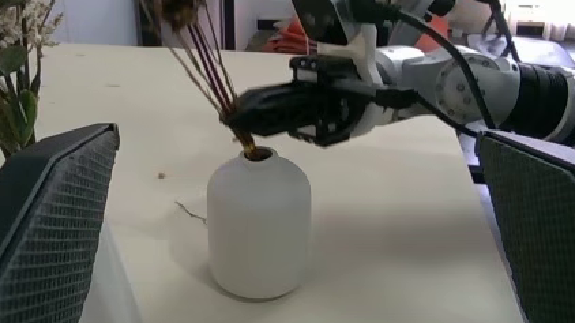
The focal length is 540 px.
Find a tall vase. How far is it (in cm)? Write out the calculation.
Pixel: (256, 198)
Edge pixels: (258, 161), (258, 299)
Apparent size = 299 − 161 = 138 px
Physical size ≈ 9.6 cm
Depth = focal length × physical size / apparent size = 540 × 9.6 / 138 = 37.6 cm
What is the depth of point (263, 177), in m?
0.347
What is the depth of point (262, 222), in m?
0.341
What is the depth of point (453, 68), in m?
0.396
